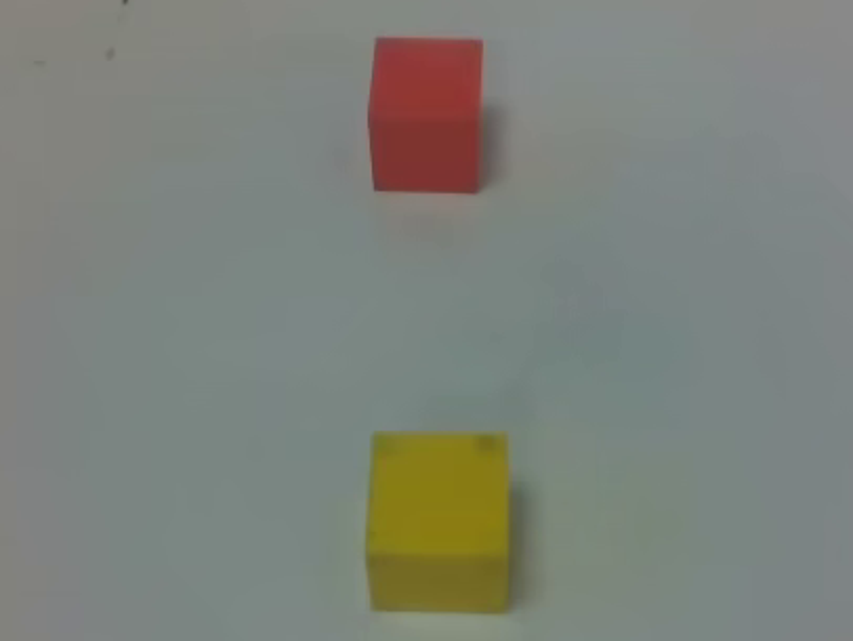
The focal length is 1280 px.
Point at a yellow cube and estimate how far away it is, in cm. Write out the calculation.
Location: (435, 543)
Edges: (438, 433), (438, 610)
Size in pixels = 610 - 433 = 177 px
Real size: about 5.2 cm
Depth = focal length * real size / size in pixels = 1280 * 5.2 / 177 = 37.6 cm
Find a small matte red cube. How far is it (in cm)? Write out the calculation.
Location: (427, 80)
Edges: (423, 190), (426, 38)
Size in pixels = sqrt((426 - 423)^2 + (190 - 38)^2) = 152 px
Real size: about 5.4 cm
Depth = focal length * real size / size in pixels = 1280 * 5.4 / 152 = 45.5 cm
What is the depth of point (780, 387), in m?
0.43
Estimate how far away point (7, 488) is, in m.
0.41
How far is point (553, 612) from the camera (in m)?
0.38
